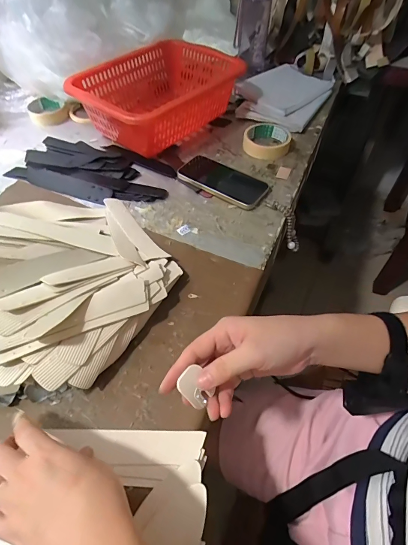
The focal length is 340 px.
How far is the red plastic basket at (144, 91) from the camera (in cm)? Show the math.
Opposite edges: (93, 125), (245, 63)
Actual size across the view ≈ 33.9 cm
Apparent size = √((245 - 93)² + (125 - 63)²) = 164 px
Distance = focal length × actual size / apparent size = 340 × 33.9 / 164 = 70.3 cm
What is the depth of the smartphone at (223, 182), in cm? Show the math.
Opposite edges: (181, 166), (262, 200)
Actual size across the view ≈ 15.8 cm
Apparent size = √((262 - 181)² + (200 - 166)²) = 88 px
Distance = focal length × actual size / apparent size = 340 × 15.8 / 88 = 61.0 cm
